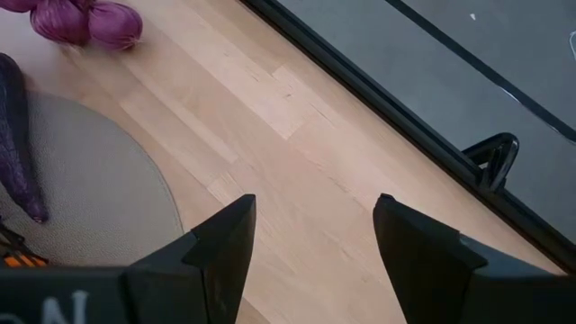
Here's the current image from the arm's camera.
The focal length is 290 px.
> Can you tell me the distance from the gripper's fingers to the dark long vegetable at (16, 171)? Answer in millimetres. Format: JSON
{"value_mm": 267}
